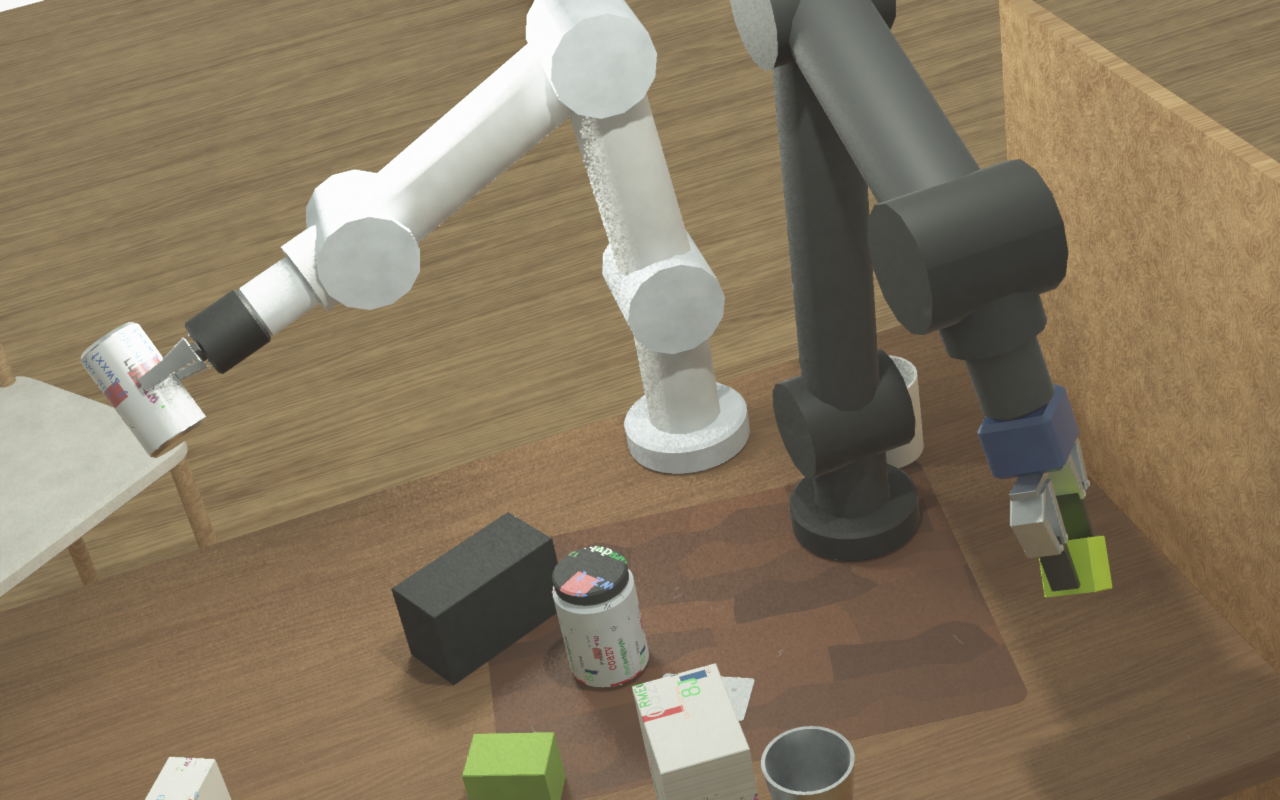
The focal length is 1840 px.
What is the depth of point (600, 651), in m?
1.67
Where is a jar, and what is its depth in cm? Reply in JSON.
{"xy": [599, 617], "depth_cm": 164.4}
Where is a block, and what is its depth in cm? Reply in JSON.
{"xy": [514, 767], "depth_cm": 155.4}
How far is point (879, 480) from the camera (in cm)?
177.7
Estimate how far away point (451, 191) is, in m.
1.77
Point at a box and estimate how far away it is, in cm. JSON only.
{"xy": [478, 597], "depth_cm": 171.6}
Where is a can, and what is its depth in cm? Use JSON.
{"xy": [138, 407], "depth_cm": 177.1}
